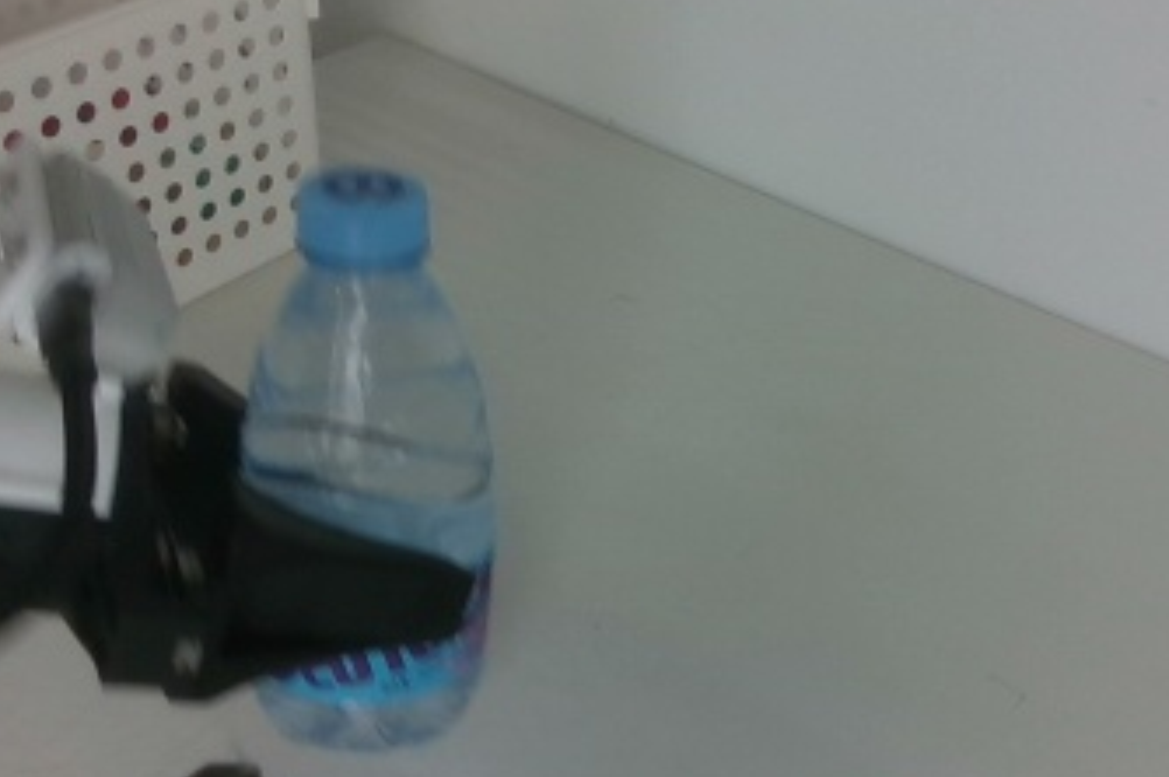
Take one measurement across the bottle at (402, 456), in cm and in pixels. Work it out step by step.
Physical size: about 6.8 cm
Endpoints: (242, 467), (490, 451)
Apparent size = sqrt((490 - 242)^2 + (467 - 451)^2) = 249 px
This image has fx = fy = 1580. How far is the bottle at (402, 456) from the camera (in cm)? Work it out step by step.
Distance from the camera = focal length * physical size / apparent size = 1580 * 6.8 / 249 = 43.1 cm
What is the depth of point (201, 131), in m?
0.658
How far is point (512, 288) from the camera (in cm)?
72.6
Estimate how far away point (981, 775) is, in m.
0.504
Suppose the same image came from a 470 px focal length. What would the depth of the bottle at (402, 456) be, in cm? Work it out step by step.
Distance from the camera = focal length * physical size / apparent size = 470 * 6.8 / 249 = 12.8 cm
